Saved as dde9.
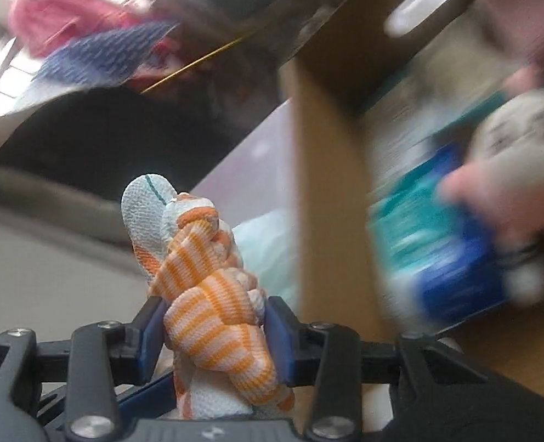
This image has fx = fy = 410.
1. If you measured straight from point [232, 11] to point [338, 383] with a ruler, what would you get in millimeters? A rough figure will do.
1524 millimeters
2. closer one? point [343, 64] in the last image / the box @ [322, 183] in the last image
the box @ [322, 183] in the last image
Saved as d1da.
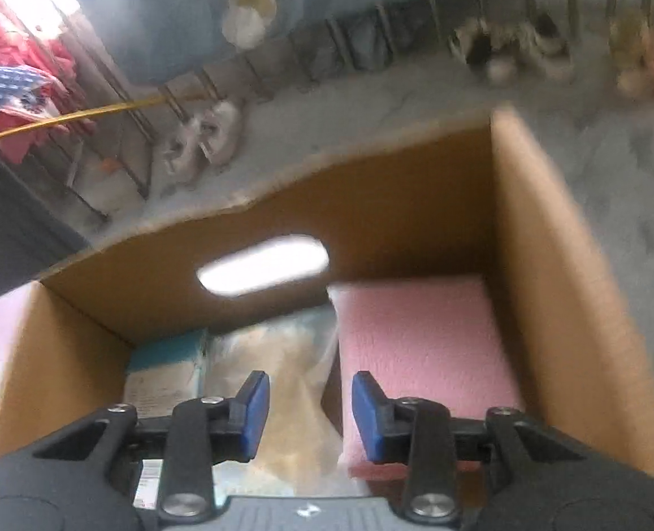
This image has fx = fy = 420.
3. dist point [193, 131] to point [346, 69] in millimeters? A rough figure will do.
495 millimeters
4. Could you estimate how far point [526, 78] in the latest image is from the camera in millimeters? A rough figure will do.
977 millimeters
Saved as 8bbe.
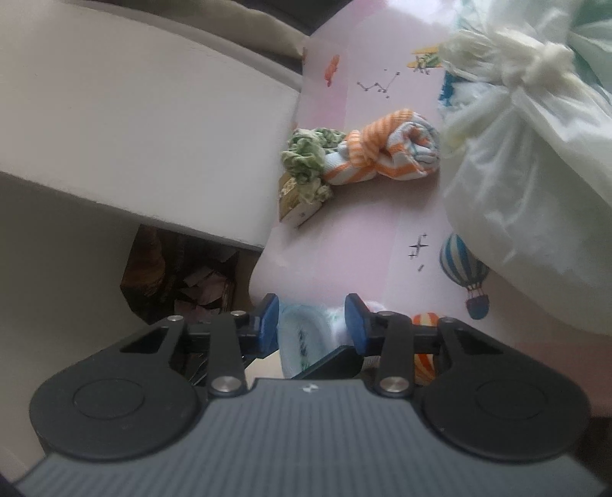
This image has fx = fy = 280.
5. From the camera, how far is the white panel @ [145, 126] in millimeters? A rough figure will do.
357 millimeters
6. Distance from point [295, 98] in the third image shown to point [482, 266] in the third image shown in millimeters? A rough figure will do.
500 millimeters
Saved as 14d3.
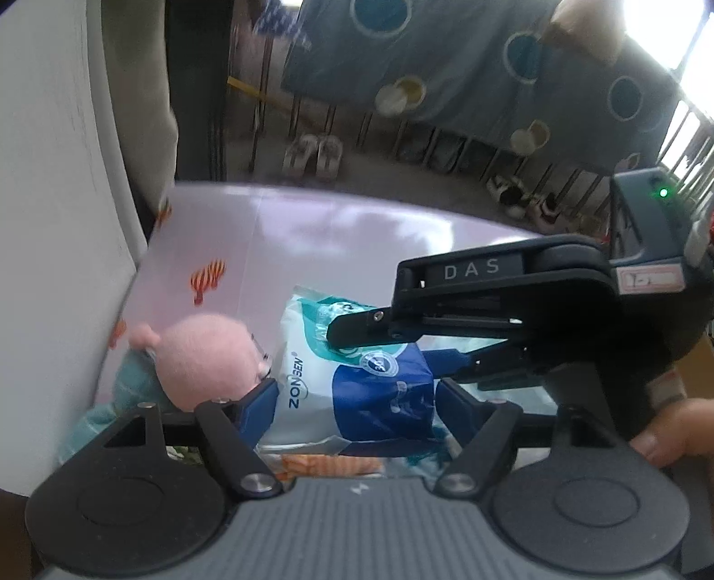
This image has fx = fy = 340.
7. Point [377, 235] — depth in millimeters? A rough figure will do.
441 millimeters
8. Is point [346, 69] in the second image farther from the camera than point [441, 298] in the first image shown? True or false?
true
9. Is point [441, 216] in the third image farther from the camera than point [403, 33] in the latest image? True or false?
false
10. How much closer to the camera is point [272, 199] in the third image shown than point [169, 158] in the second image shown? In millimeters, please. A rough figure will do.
659 millimeters
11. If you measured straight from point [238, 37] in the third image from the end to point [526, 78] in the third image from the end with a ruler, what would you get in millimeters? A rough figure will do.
797 millimeters
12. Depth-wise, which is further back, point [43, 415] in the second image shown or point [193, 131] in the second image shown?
point [193, 131] in the second image shown
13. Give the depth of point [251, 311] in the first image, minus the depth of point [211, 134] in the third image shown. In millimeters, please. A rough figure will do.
-300 millimeters
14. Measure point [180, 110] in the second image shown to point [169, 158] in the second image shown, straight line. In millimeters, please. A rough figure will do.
231 millimeters
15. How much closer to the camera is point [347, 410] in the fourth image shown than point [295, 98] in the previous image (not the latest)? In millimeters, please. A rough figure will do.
397 millimeters
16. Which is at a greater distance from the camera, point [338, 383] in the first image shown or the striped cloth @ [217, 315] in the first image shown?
the striped cloth @ [217, 315] in the first image shown
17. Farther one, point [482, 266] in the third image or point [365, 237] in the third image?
point [365, 237] in the third image
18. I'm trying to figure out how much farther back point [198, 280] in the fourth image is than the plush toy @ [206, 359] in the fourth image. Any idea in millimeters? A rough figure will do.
124 millimeters
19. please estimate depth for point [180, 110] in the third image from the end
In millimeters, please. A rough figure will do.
1272 millimeters
